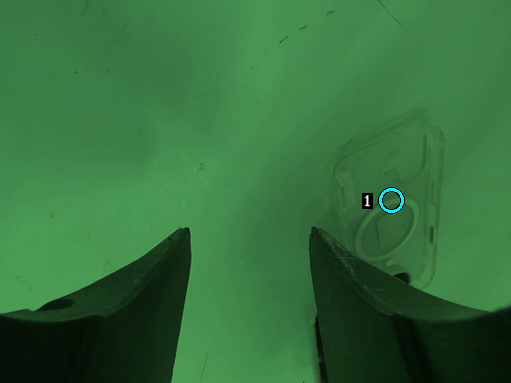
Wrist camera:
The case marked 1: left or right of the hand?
Aligning the TCP with the case marked 1 requires a shift to the right.
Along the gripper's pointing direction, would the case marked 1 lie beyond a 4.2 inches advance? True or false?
False
